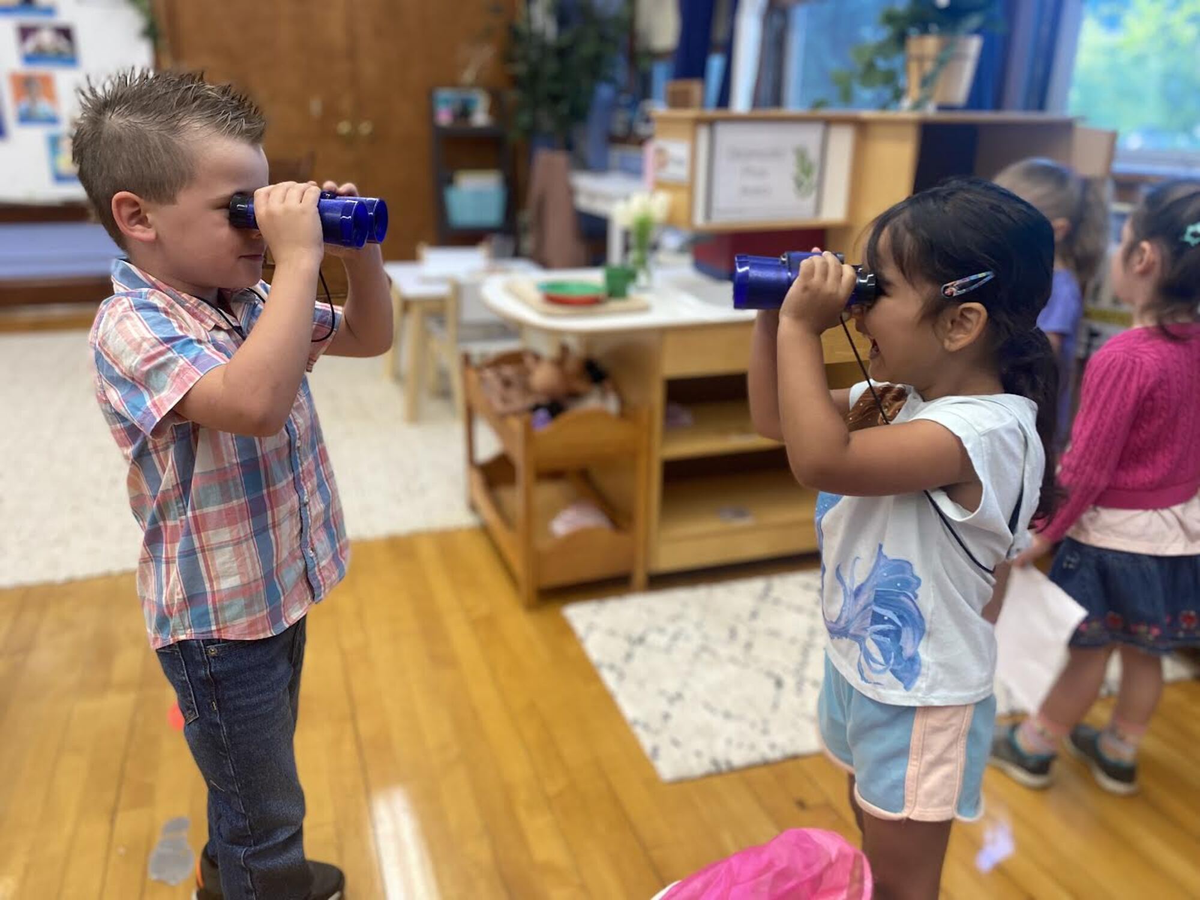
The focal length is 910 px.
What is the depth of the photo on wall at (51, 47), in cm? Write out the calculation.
Edges: (17, 44), (77, 44)
Real span ≈ 32.2 cm
Span in pixels = 77 - 17 = 60 px
Distance = focal length · real span / span in pixels = 910 · 32.2 / 60 = 488.4 cm
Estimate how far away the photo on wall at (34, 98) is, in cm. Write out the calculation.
Edges: (34, 71), (34, 126)
Real span ≈ 29.7 cm
Span in pixels = 126 - 71 = 55 px
Distance = focal length · real span / span in pixels = 910 · 29.7 / 55 = 491.4 cm
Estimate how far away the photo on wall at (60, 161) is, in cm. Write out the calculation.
Edges: (56, 132), (65, 184)
Real span ≈ 28.8 cm
Span in pixels = √((65 - 56)² + (184 - 132)²) = 53 px
Distance = focal length · real span / span in pixels = 910 · 28.8 / 53 = 494.5 cm
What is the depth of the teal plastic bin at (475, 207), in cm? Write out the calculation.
Edges: (443, 206), (506, 206)
Real span ≈ 38.3 cm
Span in pixels = 506 - 443 = 63 px
Distance = focal length · real span / span in pixels = 910 · 38.3 / 63 = 553.2 cm
